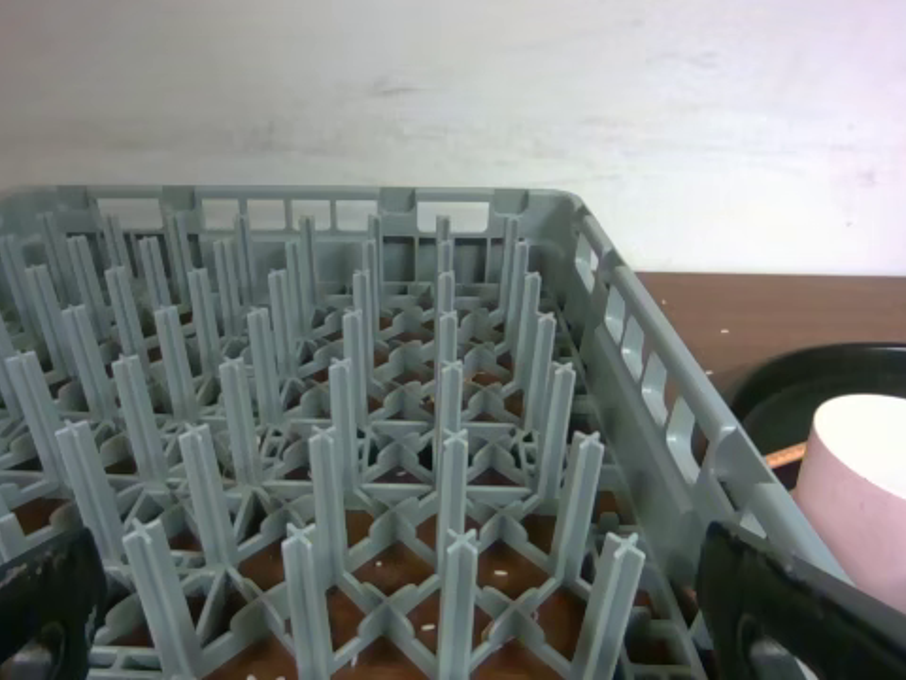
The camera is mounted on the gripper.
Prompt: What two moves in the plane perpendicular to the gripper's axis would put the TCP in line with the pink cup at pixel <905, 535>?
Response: 18.9 cm right, 9.4 cm down

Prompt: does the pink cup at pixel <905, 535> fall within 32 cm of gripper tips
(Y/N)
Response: Y

